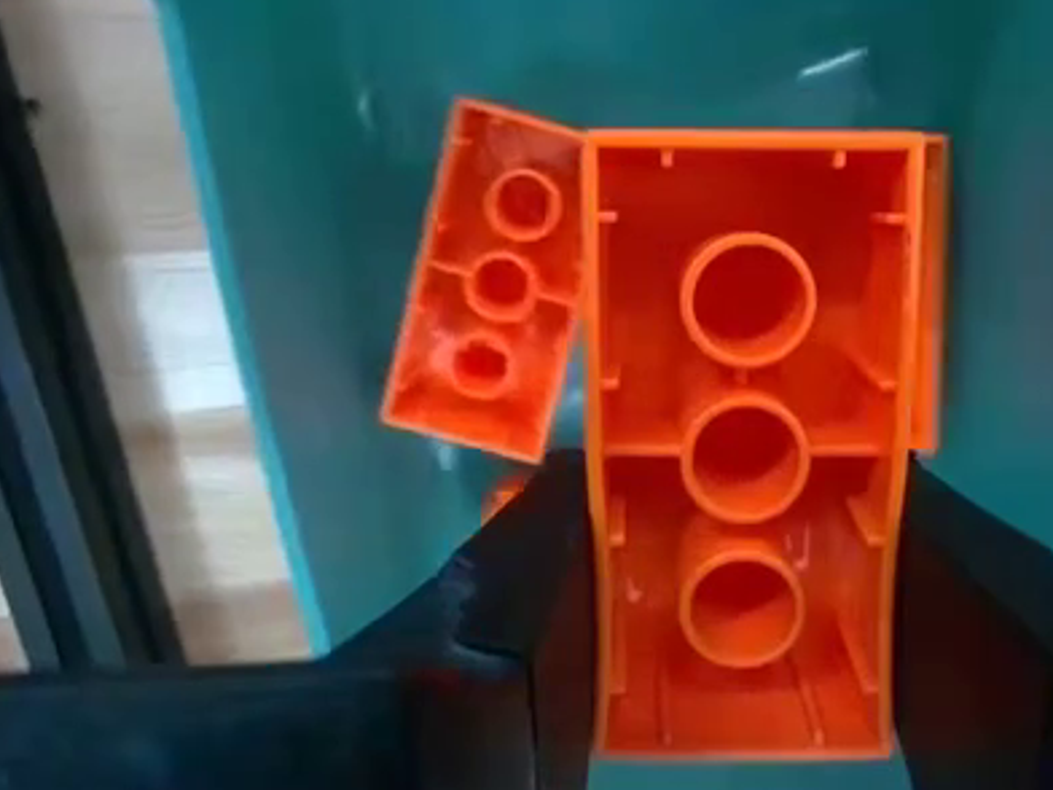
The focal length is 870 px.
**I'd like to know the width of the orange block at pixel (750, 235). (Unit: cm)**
It's about 3.0 cm across.

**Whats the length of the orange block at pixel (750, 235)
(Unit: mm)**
It's about 61 mm long.

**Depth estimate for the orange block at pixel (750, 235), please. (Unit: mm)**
Roughly 77 mm from the viewpoint.

